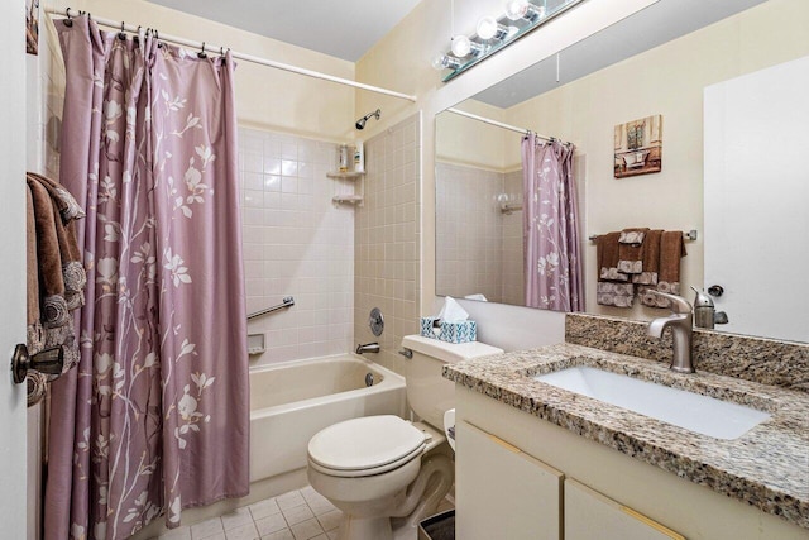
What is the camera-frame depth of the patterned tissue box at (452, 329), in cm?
156.3
